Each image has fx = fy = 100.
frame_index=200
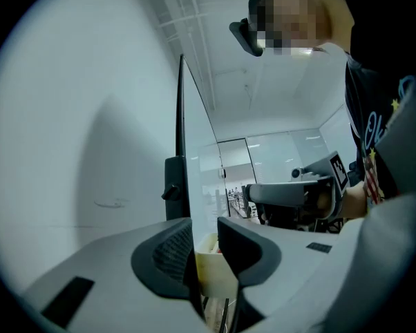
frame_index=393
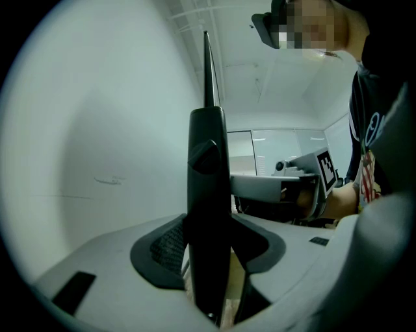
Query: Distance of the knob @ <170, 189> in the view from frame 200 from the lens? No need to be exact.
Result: The depth is 5 inches.
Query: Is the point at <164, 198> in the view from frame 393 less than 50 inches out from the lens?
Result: Yes
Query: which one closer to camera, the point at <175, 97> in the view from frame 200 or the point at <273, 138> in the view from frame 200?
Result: The point at <175, 97> in the view from frame 200, by the look of it.
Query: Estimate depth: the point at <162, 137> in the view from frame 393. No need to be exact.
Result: Approximately 26 inches.
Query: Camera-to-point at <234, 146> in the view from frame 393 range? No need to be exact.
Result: Roughly 90 inches.
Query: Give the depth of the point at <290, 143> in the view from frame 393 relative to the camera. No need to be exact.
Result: I'd estimate 76 inches.
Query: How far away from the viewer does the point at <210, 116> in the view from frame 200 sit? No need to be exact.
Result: Depth: 102 inches.
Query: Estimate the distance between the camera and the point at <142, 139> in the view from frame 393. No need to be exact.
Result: That's 19 inches.
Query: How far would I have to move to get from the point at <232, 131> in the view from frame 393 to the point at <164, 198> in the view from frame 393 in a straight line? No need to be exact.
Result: That's roughly 84 inches.
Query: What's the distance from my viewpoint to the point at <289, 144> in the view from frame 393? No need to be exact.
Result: It's 77 inches away.
